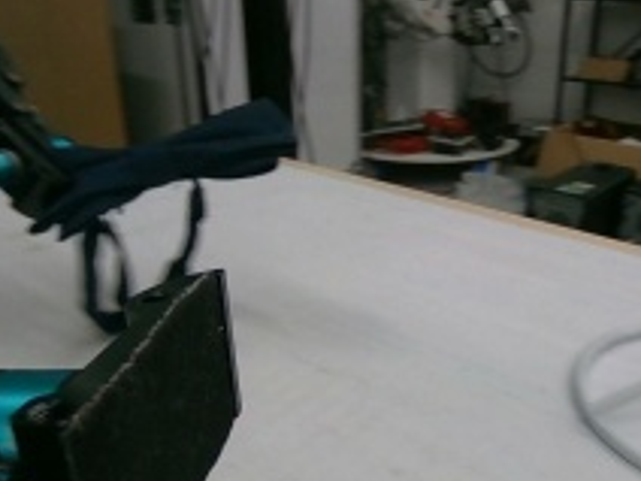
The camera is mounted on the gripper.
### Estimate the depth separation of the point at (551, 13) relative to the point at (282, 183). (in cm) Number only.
267

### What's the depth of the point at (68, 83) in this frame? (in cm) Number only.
201

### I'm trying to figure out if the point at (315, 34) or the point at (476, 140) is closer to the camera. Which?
point at (315, 34)

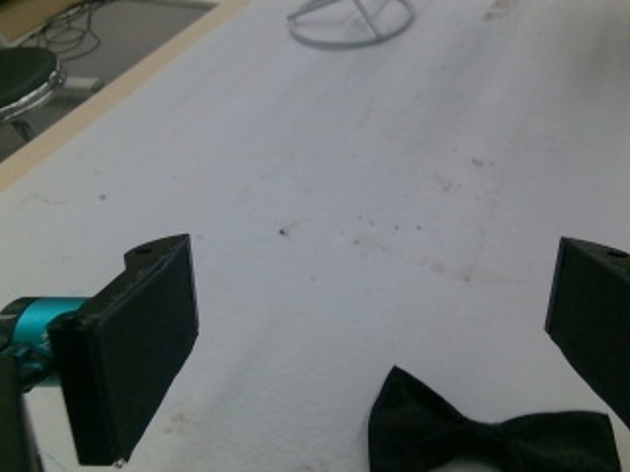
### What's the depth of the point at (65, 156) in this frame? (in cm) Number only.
38

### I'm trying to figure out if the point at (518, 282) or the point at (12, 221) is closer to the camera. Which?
point at (518, 282)

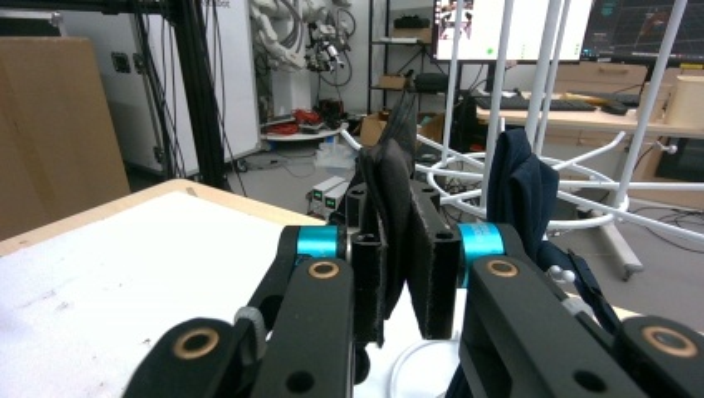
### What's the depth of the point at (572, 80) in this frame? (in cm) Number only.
211

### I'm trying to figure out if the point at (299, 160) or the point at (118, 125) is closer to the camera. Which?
point at (118, 125)

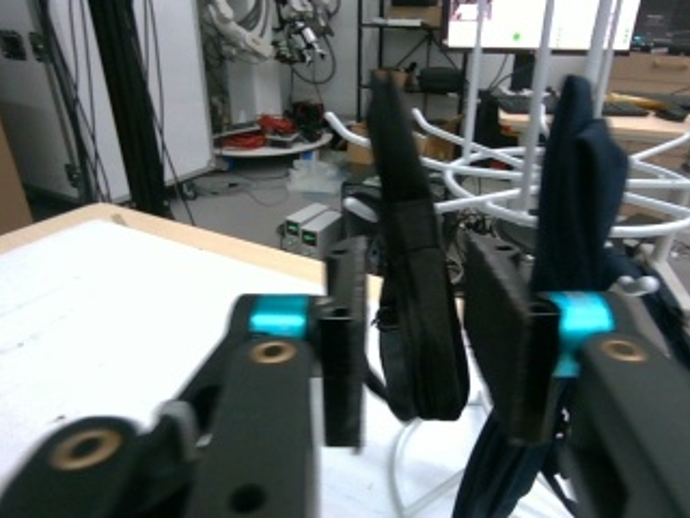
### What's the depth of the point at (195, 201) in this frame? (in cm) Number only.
247

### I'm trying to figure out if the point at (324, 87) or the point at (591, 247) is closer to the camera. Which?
point at (591, 247)

